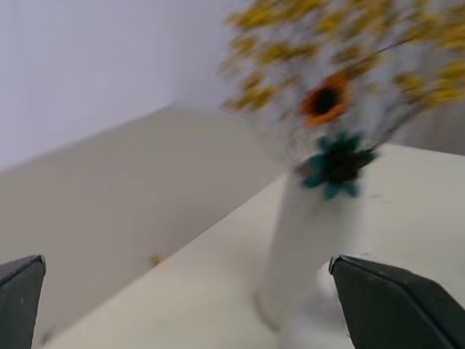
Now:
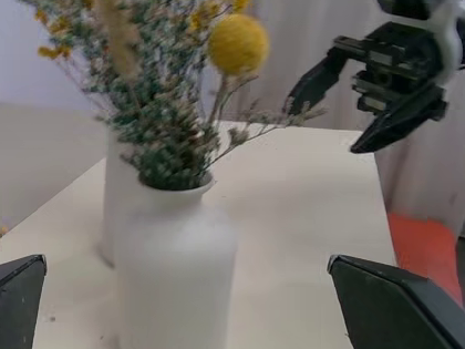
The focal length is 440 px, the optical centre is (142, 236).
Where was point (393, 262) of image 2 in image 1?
out of view
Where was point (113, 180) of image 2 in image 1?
[284, 241]
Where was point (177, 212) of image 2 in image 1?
hidden
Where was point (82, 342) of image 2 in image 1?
out of view
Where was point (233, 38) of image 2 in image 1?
moved
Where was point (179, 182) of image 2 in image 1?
hidden
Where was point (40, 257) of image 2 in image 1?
on the gripper
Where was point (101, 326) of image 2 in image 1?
out of view
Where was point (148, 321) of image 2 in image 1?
out of view
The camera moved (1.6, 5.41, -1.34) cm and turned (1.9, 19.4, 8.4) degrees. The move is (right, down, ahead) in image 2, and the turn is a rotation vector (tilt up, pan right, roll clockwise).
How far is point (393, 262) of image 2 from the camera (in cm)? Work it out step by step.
Same point in image 1: out of view, so can't triangulate
Depth ≈ 39.8 cm
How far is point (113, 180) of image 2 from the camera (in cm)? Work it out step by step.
Same point in image 1: (284, 241)
Lens distortion: small
Without the rotation = (284, 241) rotated by (-1.9, -19.4, -8.4) degrees = (131, 246)
Parallax in y = 246 − 180 = 66 px
Pixels from centre = 246 − 236 = 10 px
Depth = (focal length × move down − pixels from centre × move ahead) / parallax = (440 × 5.41 − 10 × (-1.34)) / 66 = (2380.4 − (-13.4)) / 66 = 2393.8 / 66 = 36.3 cm
